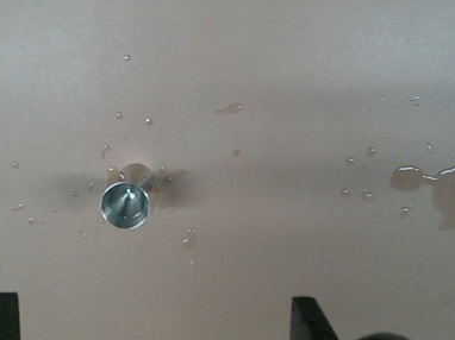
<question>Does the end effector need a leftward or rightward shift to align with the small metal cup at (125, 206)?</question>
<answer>Left.</answer>
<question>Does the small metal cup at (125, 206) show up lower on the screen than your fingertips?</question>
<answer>No.</answer>
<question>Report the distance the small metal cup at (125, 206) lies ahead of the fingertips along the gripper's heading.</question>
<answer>296 mm.</answer>
